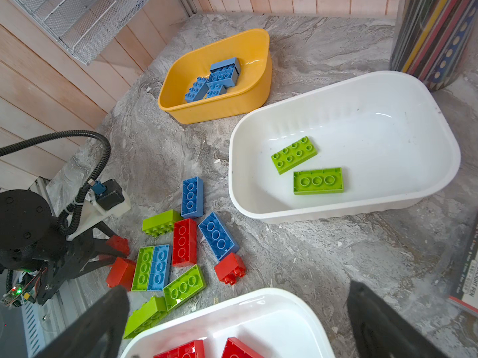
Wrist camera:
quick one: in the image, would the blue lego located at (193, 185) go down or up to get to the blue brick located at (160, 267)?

Down.

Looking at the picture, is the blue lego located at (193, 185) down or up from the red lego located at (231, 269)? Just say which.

Up.

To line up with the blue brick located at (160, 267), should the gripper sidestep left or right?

Left.

